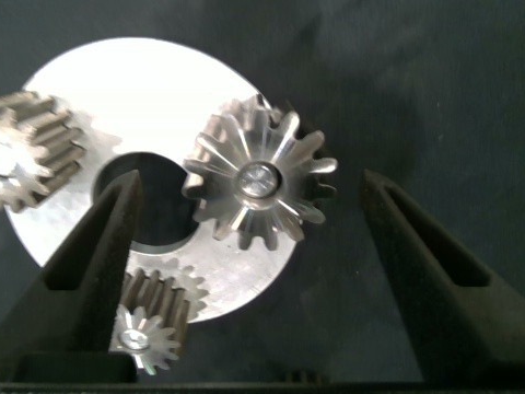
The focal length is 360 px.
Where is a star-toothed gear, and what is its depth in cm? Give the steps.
Position in the image: (13, 157)
Opposite edges: (0, 97), (23, 208)
Size in pixels = √((23 - 0)² + (208 - 97)²) = 113 px
Actual size ≈ 4.0 cm
Depth = focal length × actual size / size in pixels = 360 × 4.0 / 113 = 12.7 cm
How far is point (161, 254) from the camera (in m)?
0.17
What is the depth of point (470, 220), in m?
0.15
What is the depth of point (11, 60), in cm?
14.5
